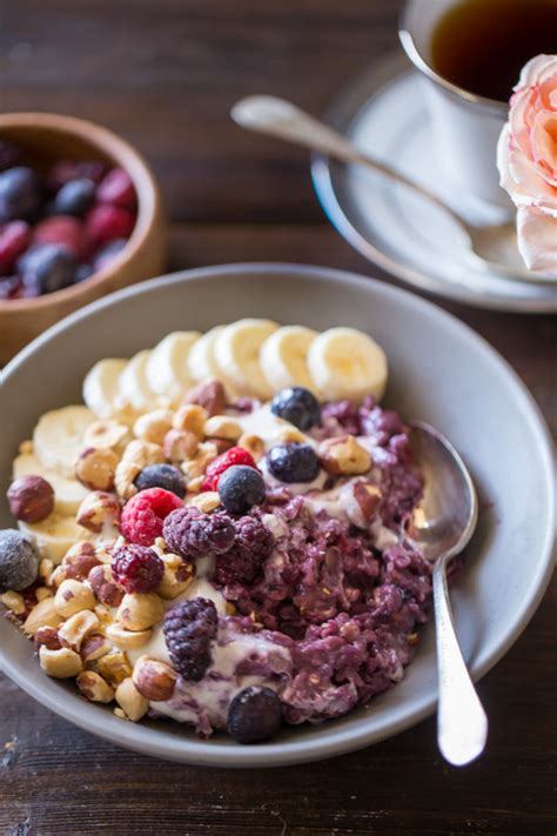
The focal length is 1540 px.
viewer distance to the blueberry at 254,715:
40.1 cm
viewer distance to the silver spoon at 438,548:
44.0 cm
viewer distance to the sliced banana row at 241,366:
48.2 cm
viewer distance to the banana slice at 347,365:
48.1 cm
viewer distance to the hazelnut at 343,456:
44.5 cm
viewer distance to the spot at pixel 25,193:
54.8 cm
